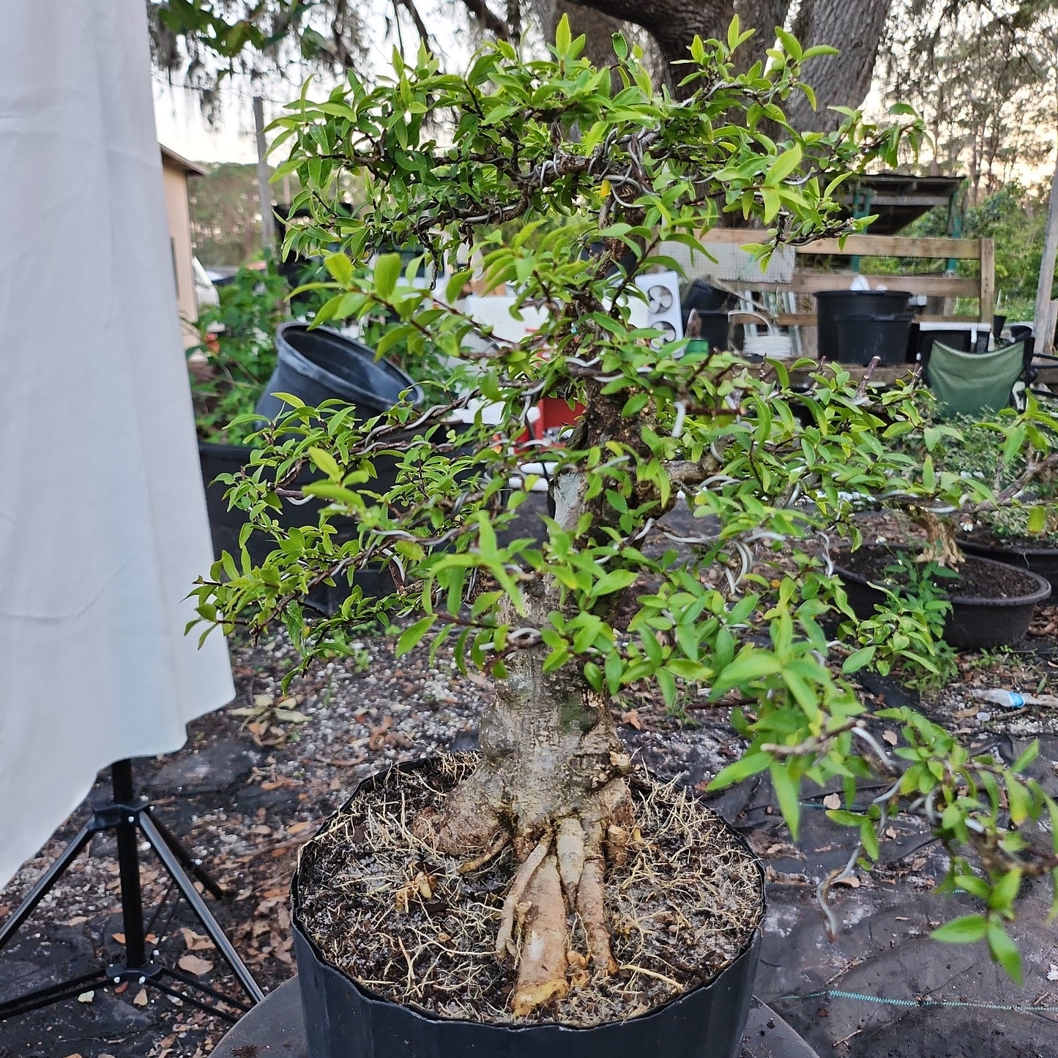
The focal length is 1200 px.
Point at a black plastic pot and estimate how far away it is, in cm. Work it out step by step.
Pixel: (963, 613)
Endpoints: (846, 594), (1031, 619)
Apparent size = √((1031 − 846)² + (619 − 594)²) = 187 px
Physical size ≈ 42.0 cm
Depth = focal length × physical size ÷ apparent size = 1200 × 42.0 ÷ 187 = 269.5 cm
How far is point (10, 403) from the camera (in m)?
1.456
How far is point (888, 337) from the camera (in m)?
3.834
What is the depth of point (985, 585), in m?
2.817
